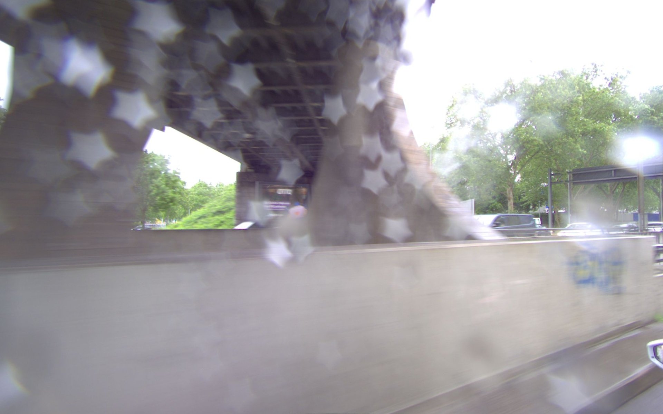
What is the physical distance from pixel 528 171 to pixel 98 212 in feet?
191

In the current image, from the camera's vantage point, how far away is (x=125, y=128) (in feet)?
11.6

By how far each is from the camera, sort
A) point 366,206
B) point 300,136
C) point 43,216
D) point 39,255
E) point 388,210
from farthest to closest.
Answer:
1. point 300,136
2. point 366,206
3. point 388,210
4. point 43,216
5. point 39,255

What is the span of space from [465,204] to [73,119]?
37524mm

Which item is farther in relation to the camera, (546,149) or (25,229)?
(546,149)

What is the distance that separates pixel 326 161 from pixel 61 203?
18.1ft

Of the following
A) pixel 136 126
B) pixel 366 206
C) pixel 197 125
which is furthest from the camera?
pixel 197 125

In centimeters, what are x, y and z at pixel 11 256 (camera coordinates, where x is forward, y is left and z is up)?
(217, 206, -29)

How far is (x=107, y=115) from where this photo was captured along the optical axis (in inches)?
137

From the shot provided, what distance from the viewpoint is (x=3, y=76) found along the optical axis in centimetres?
329

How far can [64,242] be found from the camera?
2362 millimetres

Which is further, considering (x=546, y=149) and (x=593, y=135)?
(x=546, y=149)

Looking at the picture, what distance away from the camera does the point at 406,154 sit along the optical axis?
5710 millimetres

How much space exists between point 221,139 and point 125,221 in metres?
16.8

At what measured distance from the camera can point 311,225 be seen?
8353 mm

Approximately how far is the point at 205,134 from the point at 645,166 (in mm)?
42675

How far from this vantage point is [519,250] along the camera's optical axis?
1663 centimetres

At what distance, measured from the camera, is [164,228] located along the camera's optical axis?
28.8ft

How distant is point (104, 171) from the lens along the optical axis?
3098 mm

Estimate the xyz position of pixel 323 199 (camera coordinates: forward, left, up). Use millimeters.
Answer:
(7922, 253, 224)

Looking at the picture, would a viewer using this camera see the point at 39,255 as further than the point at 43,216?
No

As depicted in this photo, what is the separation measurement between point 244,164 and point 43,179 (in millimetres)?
21135

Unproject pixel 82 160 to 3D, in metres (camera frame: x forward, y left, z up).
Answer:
(3.08, 2.28, 0.42)
